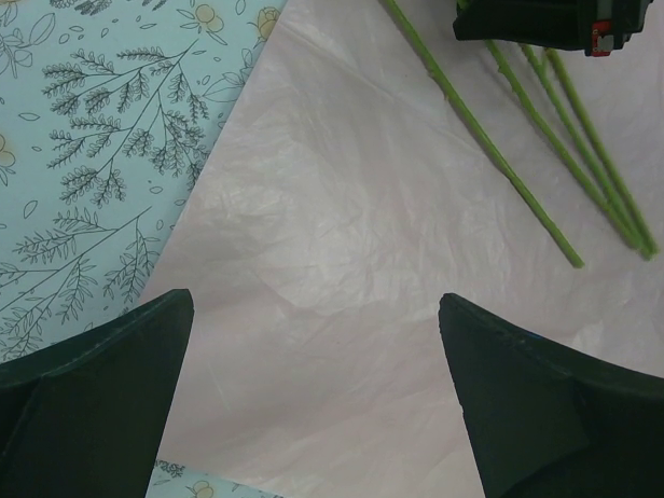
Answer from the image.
What's the depth to the surface at (x=46, y=462)? The surface at (x=46, y=462) sits about 69 mm away.
Which lies at the greater depth: the surface at (x=644, y=45) or the surface at (x=397, y=87)? The farther one is the surface at (x=644, y=45).
how far is it the surface at (x=46, y=462) to the surface at (x=663, y=173) It comes to 421 mm.
